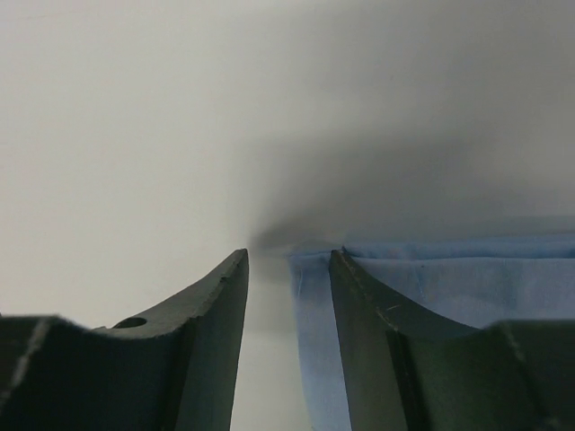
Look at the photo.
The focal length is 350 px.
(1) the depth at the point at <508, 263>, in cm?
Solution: 14.1cm
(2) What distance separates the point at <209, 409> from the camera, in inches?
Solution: 3.1in
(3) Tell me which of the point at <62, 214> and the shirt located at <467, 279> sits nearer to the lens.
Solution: the shirt located at <467, 279>
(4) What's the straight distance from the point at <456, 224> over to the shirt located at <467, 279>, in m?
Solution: 0.023m
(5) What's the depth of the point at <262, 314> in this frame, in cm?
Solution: 17.3cm
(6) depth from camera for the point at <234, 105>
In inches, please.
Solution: 5.6in
